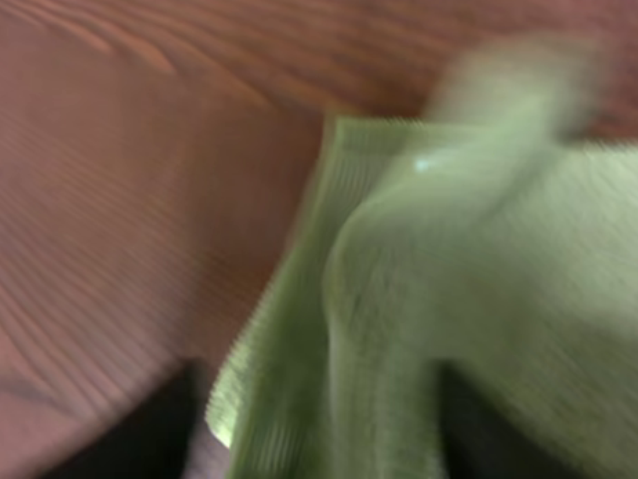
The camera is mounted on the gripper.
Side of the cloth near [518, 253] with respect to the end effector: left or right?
Right.
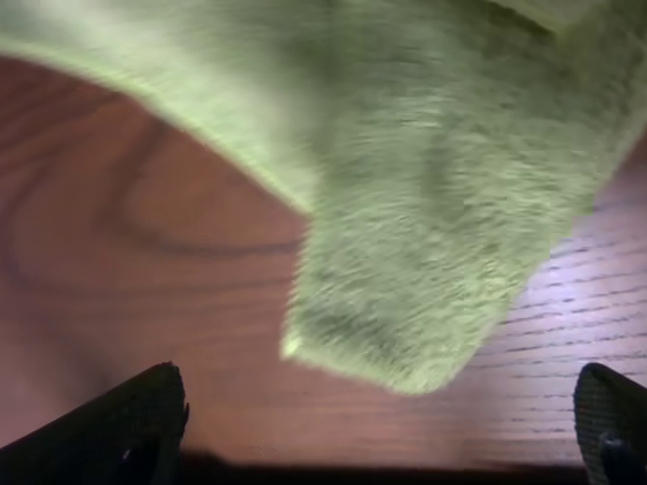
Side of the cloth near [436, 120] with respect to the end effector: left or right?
Right.
